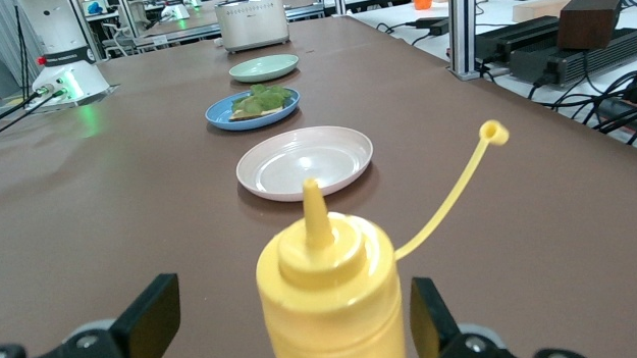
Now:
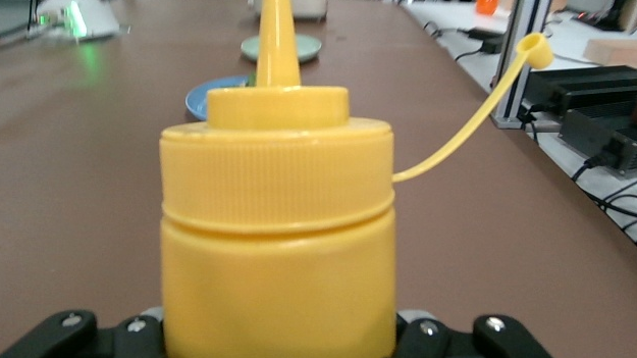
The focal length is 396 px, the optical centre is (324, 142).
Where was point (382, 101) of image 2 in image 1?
[365, 84]
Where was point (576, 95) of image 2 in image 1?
[514, 42]
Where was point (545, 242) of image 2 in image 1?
[520, 136]
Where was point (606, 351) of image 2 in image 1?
[577, 180]
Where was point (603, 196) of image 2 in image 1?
[553, 101]
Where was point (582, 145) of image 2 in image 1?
[528, 75]
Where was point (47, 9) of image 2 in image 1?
[42, 83]
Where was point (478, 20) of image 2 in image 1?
[420, 14]
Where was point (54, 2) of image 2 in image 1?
[48, 75]
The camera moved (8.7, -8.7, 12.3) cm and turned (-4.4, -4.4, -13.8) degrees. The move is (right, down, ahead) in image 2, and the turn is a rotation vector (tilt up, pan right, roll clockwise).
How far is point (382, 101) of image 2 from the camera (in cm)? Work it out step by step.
In image 1: (365, 84)
Lens distortion: small
With the camera's turn undone = (365, 84) rotated by (4.4, 4.4, 13.8) degrees = (413, 67)
Shift in y = 67 - 101 = -34 px
Pixels from centre = 67 - 142 = -75 px
Depth = (focal length · move down - pixels from centre · move ahead) / shift = (396 · (-8.7) - (-75) · 12.3) / (-34) = (-3445.2 - (-922.5)) / (-34) = -2522.7 / (-34) = 74.2 cm
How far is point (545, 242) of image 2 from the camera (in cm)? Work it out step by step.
In image 1: (520, 136)
Lens distortion: small
With the camera's turn undone = (520, 136) rotated by (4.4, 4.4, 13.8) degrees = (558, 158)
Shift in y = 158 - 242 = -84 px
Pixels from centre = 158 - 142 = 16 px
Depth = (focal length · move down - pixels from centre · move ahead) / shift = (396 · (-8.7) - 16 · 12.3) / (-84) = (-3445.2 - 196.8) / (-84) = -3642 / (-84) = 43.4 cm
